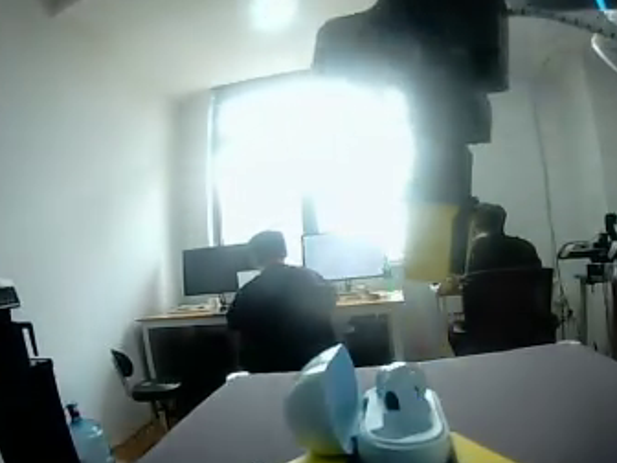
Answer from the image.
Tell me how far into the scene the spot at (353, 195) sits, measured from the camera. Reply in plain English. The spot at (353, 195) is at a depth of 2819 mm.
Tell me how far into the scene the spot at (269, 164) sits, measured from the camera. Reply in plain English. The spot at (269, 164) is at a depth of 2977 mm.
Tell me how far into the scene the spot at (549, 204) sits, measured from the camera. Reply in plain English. The spot at (549, 204) is at a depth of 2538 mm.
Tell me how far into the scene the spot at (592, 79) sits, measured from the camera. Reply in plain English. The spot at (592, 79) is at a depth of 2139 mm.
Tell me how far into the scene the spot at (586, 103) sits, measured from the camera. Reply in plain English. The spot at (586, 103) is at a depth of 2171 mm.
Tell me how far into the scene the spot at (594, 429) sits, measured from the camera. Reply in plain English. The spot at (594, 429) is at a depth of 273 mm.
